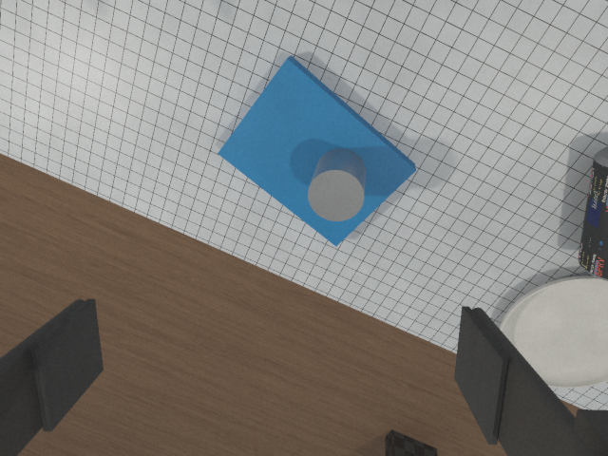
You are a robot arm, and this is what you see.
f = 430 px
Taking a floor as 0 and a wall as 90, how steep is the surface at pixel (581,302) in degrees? 0
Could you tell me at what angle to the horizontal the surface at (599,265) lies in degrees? 50
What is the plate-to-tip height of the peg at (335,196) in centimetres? 6.2
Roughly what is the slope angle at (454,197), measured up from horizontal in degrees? 0
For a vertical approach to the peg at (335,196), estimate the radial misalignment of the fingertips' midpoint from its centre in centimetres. 8.4
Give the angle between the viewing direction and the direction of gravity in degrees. 30
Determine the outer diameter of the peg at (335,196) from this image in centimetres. 5.2
